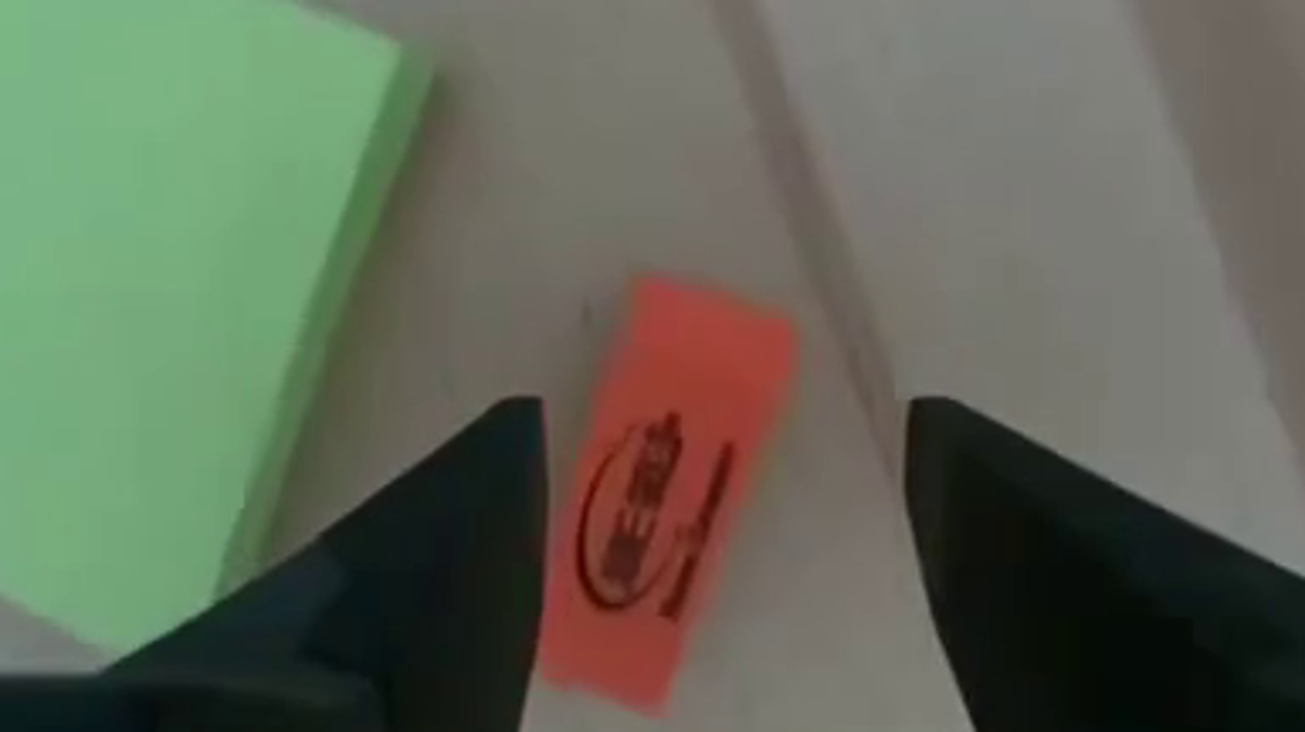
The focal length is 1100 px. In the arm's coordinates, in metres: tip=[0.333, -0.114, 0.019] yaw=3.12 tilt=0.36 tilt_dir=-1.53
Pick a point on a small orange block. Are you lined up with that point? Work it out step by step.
Small orange block: at (666, 499)
Where the gripper would land: (722, 424)
Error right in the image ≈ -0.006 m
Error up in the image ≈ -0.009 m
Image right, in the arm's axes = (cos(yaw), sin(yaw)) = (cos(3.12), sin(3.12)) = (-1.000, 0.022)
Image up, in the arm's axes = (-sin(yaw), cos(yaw)) = (-0.022, -1.000)
Move = error right × image right + error up × image up = -0.006 × (-1.000, 0.022) + (-0.009) × (-0.022, -1.000) = (0.006, 0.009) m
New position = tip + move = (0.333, -0.114) + (0.006, 0.009) = (0.339, -0.105) m
Length of the move = √(0.006² + 0.009²) = 0.011 m
Lined up (within 0.02 m)? 0.011 < 0.02, so yes
